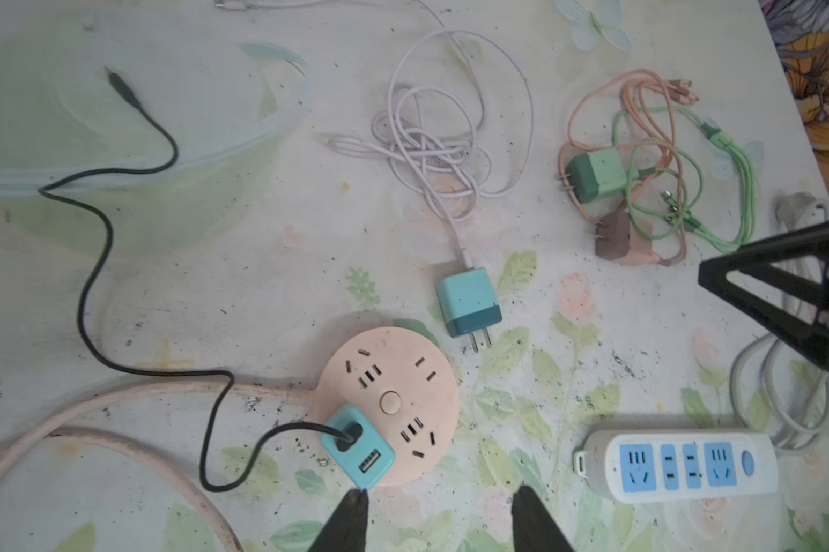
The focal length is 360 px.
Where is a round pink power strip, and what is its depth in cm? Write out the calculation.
Pixel: (387, 373)
Edges: (341, 347), (444, 453)
Size in the image = √((444 - 341)² + (453 - 347)²) = 148 px
Physical size ≈ 10.0 cm
Depth = focal length × physical size / size in the image = 360 × 10.0 / 148 = 24.3 cm
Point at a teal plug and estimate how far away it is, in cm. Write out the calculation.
Pixel: (466, 293)
Edges: (444, 319), (498, 303)
Size in the image = √((498 - 444)² + (319 - 303)²) = 56 px
Physical size ≈ 4.5 cm
Depth = focal length × physical size / size in the image = 360 × 4.5 / 56 = 28.9 cm
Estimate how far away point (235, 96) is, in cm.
29.4
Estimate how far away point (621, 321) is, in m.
0.357
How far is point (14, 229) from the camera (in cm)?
23.4
